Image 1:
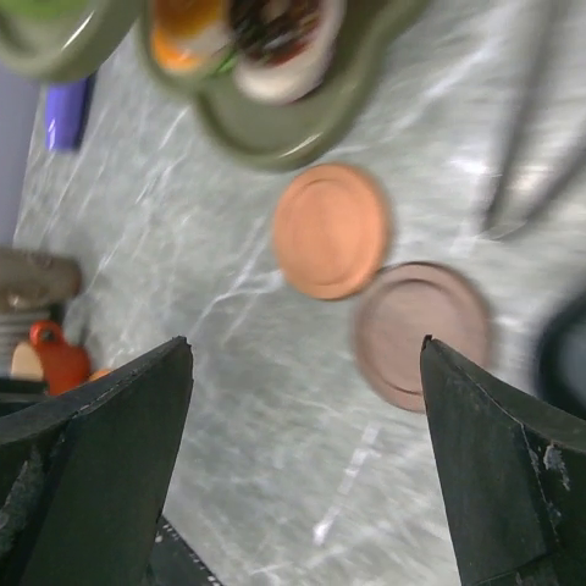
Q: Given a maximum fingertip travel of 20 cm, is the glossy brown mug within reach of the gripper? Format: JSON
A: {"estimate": false}
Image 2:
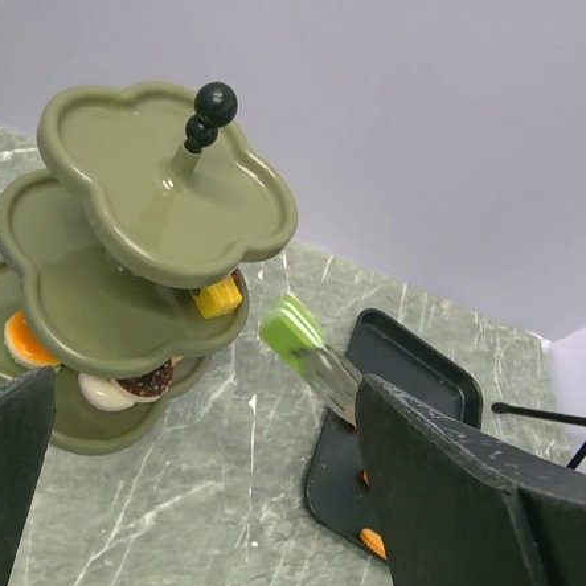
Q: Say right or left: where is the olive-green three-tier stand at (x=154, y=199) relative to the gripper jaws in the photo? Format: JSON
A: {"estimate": "left"}
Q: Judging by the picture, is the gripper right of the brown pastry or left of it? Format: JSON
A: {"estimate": "right"}
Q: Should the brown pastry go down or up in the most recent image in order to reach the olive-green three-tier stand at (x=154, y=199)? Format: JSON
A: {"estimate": "up"}
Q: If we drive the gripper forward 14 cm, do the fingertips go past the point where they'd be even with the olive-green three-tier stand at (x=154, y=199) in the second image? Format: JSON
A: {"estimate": false}
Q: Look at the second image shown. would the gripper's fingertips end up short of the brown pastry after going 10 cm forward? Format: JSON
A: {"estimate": true}
